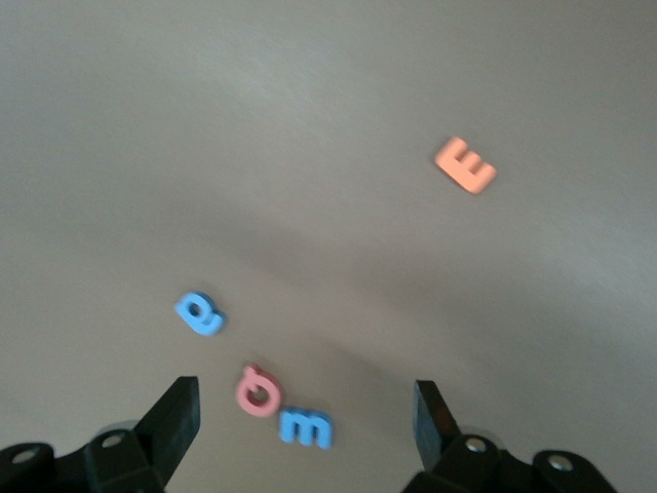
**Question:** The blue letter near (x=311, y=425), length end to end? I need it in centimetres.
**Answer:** My estimate is 3.8 cm.

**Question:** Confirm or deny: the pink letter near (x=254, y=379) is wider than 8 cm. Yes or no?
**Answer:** No

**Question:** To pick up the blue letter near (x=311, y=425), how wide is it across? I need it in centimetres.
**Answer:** 2.5 cm wide.

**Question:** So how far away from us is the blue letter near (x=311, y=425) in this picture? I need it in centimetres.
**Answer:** About 28.9 cm.

